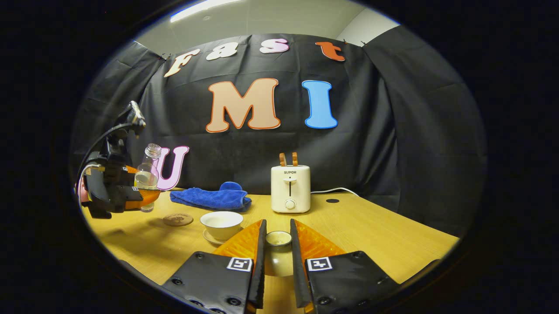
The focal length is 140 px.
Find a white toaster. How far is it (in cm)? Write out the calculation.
Pixel: (291, 188)
Opposite edges: (270, 189), (310, 189)
Apparent span = 310 − 270 = 40 px
Actual span ≈ 12.3 cm
Distance from the camera = focal length × actual span ÷ apparent span = 140 × 12.3 ÷ 40 = 43.0 cm
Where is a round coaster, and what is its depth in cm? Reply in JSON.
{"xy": [177, 219], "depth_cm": 29.2}
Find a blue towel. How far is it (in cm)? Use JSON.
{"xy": [210, 198], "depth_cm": 46.3}
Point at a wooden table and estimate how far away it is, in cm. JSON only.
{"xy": [384, 240], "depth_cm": 17.6}
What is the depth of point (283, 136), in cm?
66.3
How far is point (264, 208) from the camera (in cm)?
48.3
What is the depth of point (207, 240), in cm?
20.7
